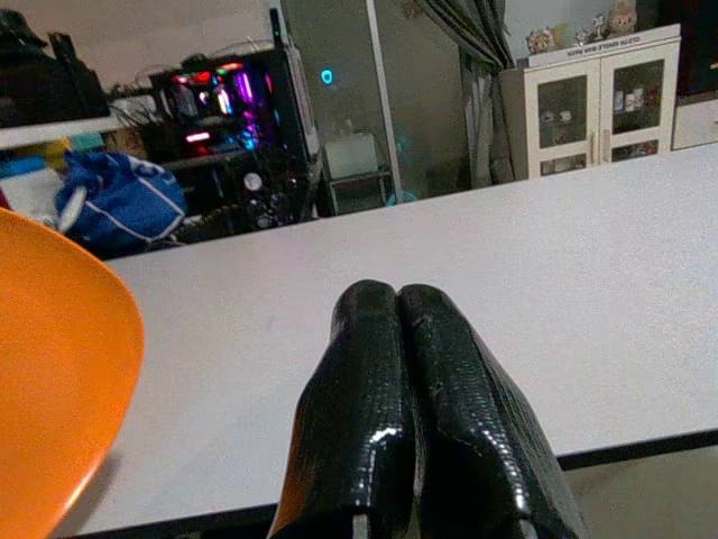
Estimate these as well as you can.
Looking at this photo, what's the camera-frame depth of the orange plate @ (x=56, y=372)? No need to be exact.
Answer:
31 centimeters
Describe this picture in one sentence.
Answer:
A gripper with two shiny black fingers is held over a white table with an orange item at the left edge, in a room with a lit-up computer, a bag and a cabinet behind.
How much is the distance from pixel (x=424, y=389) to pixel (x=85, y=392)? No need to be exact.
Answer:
34 centimeters
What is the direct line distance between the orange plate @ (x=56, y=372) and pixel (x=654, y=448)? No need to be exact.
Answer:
39 centimeters
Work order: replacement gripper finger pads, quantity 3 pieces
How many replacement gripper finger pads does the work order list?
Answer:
The work order lists 3 pieces.
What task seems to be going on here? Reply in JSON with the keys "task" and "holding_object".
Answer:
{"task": "unclear; the gripper is over a table, perhaps about to handle an item near it", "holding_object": false}
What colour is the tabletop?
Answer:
The tabletop is white.
